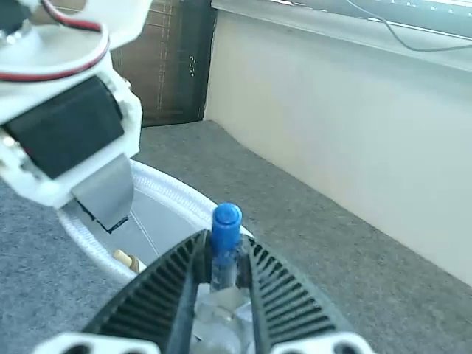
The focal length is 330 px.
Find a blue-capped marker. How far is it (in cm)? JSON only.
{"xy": [226, 214], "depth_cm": 11.7}
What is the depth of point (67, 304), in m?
0.297
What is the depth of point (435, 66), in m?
0.401
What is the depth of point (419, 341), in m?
0.322
